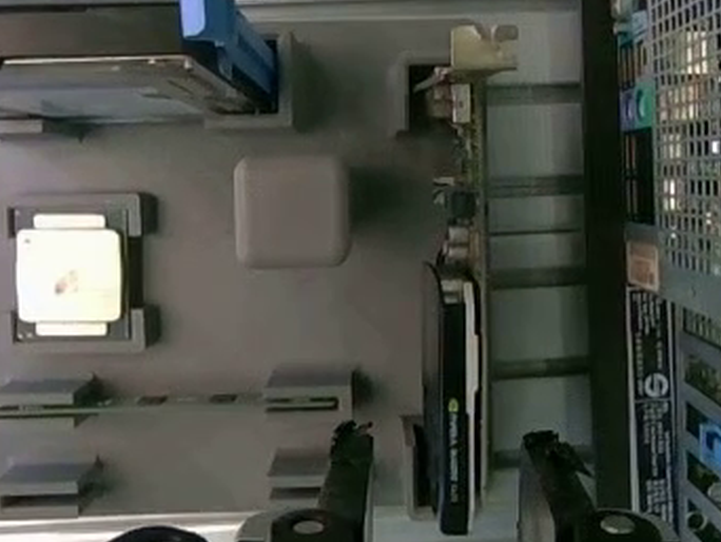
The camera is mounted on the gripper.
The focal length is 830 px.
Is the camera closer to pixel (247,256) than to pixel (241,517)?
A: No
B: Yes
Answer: B
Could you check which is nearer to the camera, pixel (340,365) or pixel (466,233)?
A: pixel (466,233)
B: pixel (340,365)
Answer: A
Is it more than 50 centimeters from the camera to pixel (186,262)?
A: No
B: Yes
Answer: A
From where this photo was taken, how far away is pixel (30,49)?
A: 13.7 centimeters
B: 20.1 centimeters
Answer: B
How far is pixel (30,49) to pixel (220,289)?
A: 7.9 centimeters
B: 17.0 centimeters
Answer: B
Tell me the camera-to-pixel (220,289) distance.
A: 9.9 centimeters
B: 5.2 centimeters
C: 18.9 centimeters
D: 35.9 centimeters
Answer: D
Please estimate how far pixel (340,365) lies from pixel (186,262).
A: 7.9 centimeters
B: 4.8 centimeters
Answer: A
